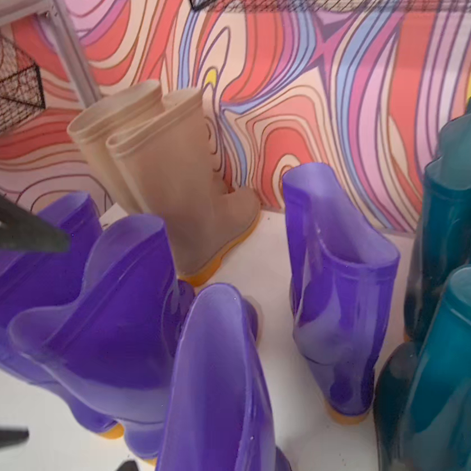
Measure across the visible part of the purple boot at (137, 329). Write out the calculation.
Real span ≈ 13.8 cm
Endpoints: (78, 395), (181, 281)
Span in the image = √((181 - 78)² + (395 - 281)²) = 154 px
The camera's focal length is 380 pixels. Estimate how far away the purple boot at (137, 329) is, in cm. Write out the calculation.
Depth = focal length × real span / span in the image = 380 × 13.8 / 154 = 34.1 cm
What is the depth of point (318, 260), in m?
0.32
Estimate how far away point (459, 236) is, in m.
0.36
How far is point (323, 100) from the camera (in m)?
0.63
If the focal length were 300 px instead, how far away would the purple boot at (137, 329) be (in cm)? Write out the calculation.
Depth = focal length × real span / span in the image = 300 × 13.8 / 154 = 26.9 cm
